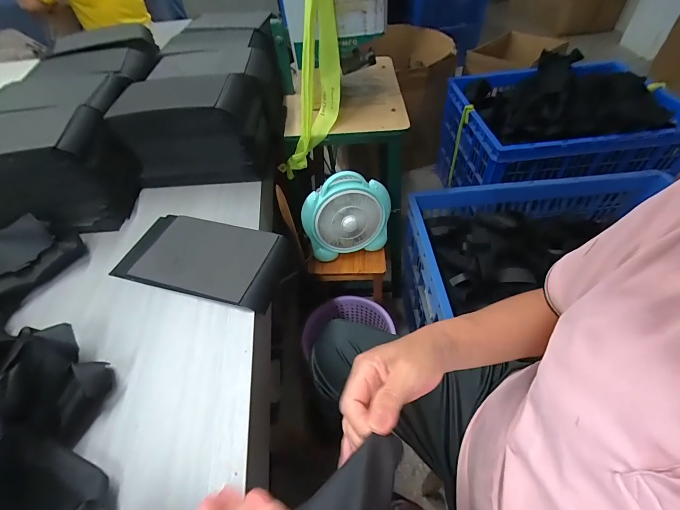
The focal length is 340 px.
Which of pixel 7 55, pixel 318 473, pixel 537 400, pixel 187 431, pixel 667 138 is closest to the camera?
pixel 537 400

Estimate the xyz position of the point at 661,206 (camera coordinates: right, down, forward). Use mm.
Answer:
(242, -36, 255)

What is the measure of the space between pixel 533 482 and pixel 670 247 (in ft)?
0.727

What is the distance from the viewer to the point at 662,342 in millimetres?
213

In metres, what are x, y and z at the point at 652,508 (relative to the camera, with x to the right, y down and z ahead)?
(0.178, 0.144, 0.194)

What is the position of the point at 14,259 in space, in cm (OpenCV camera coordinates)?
(-54.3, 0.7, 56.7)

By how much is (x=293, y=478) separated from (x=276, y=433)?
107 mm

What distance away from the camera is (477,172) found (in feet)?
4.655

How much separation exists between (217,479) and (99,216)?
1.762 feet

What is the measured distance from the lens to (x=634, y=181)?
1.049 metres

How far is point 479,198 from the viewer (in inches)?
42.12

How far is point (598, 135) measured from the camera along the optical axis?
1200 mm

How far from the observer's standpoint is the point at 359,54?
0.888m

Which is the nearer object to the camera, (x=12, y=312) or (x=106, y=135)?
(x=12, y=312)

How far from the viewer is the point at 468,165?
1.522 metres

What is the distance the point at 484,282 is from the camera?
89.7 cm

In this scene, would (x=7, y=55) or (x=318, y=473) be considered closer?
(x=318, y=473)

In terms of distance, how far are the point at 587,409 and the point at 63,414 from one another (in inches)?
21.24

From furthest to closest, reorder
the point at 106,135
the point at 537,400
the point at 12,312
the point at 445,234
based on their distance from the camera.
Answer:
the point at 445,234, the point at 106,135, the point at 12,312, the point at 537,400

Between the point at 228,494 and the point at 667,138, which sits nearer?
the point at 228,494

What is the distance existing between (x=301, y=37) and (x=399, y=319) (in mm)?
980

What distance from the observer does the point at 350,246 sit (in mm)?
965

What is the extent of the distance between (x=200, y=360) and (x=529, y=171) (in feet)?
4.325
